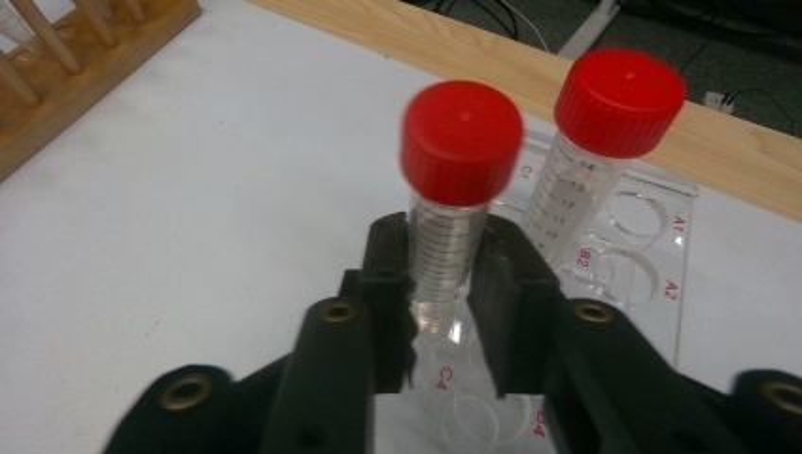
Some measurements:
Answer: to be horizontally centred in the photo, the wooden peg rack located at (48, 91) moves right.
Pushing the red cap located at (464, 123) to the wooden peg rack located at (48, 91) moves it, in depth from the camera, farther
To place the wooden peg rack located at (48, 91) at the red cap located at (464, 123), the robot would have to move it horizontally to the right in the image.
